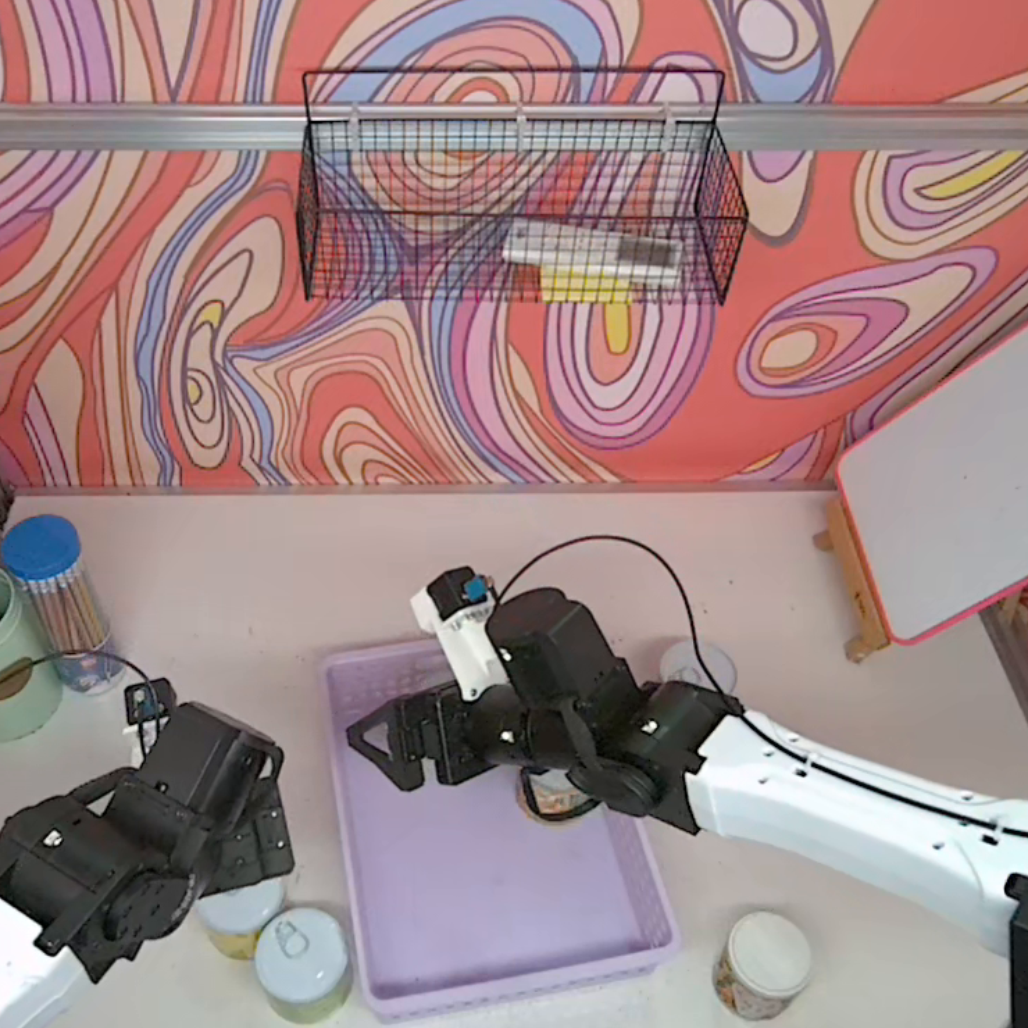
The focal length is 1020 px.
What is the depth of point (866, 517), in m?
1.14
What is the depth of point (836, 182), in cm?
98.1
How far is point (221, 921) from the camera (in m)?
0.85
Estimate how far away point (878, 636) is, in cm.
103.5
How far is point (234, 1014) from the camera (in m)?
0.85
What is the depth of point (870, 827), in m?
0.52
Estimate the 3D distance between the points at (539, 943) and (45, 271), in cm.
81.4
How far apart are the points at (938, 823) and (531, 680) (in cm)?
24.2
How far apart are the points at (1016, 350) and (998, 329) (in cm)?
4.6
